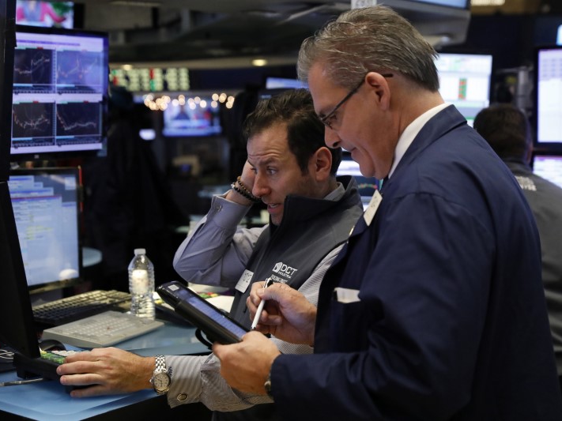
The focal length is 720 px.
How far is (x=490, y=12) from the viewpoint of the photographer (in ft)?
31.1

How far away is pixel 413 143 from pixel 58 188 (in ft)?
5.01

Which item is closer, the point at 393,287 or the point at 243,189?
the point at 393,287

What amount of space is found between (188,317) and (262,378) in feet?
1.08

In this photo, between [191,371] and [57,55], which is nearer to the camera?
[191,371]

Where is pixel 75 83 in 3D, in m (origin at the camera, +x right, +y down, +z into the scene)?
(-0.71, -0.44, 2.48)

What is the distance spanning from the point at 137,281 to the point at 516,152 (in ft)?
4.98

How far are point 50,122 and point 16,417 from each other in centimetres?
112

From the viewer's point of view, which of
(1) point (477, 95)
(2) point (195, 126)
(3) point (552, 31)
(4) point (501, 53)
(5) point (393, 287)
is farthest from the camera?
(2) point (195, 126)

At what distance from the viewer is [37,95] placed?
2.36 metres

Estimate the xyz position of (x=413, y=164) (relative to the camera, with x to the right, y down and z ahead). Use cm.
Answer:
(22, -8, 121)

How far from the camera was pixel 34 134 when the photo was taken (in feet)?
7.81

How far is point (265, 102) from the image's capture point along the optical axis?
205 centimetres

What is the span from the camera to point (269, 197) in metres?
2.03

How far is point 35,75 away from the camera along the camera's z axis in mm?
2351

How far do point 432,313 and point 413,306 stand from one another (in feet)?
0.10

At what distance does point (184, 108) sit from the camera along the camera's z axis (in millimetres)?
10497

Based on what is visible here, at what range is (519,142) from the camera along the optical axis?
2.80 meters

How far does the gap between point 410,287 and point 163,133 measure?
971 cm

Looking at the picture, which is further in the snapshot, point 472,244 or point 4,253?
point 4,253

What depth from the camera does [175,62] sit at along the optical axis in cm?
820

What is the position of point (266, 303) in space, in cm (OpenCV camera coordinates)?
(-3, 22, 168)

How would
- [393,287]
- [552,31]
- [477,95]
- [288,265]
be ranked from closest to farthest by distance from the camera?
[393,287] < [288,265] < [477,95] < [552,31]
